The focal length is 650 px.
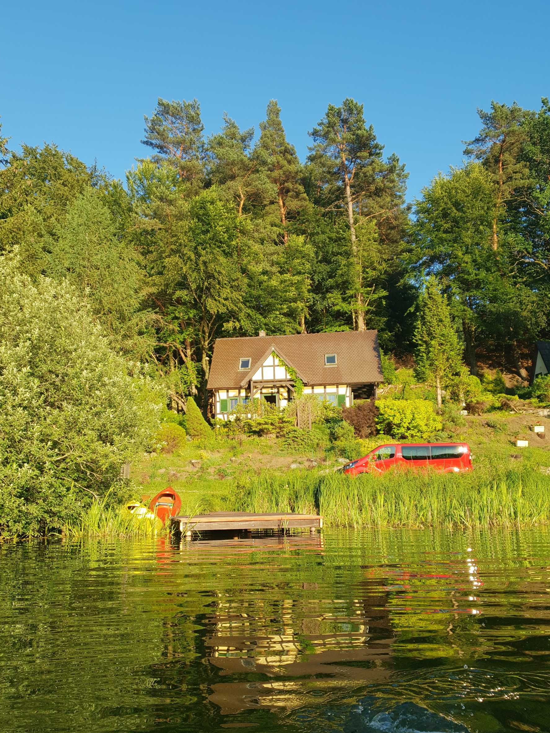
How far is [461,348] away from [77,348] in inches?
1014

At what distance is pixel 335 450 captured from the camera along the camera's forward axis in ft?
93.6

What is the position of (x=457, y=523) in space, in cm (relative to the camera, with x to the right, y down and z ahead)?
(414, 357, 1476)

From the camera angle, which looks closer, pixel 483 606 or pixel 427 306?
pixel 483 606

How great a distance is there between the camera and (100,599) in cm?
686

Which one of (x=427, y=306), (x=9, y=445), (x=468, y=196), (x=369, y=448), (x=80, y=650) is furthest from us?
(x=468, y=196)

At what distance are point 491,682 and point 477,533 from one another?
10305 millimetres

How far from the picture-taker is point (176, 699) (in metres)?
3.61

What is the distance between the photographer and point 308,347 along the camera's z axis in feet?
144

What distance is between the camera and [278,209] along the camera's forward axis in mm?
52260

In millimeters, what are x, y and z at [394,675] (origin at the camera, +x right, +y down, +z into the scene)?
(724, 1873, 3925)

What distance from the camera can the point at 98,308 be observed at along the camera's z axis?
34612 mm

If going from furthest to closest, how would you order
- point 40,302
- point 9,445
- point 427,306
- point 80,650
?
1. point 427,306
2. point 40,302
3. point 9,445
4. point 80,650

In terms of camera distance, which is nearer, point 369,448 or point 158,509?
point 158,509

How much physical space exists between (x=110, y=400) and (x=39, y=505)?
3693mm

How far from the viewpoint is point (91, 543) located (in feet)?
46.2

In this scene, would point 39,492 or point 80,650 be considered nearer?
point 80,650

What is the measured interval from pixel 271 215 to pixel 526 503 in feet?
131

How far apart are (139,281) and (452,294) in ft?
71.9

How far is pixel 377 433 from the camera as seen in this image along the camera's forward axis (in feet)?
108

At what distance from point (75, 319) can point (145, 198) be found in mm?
32462

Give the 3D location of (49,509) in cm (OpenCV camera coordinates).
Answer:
(-521, 331, 1495)

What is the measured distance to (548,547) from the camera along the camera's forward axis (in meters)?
10.5
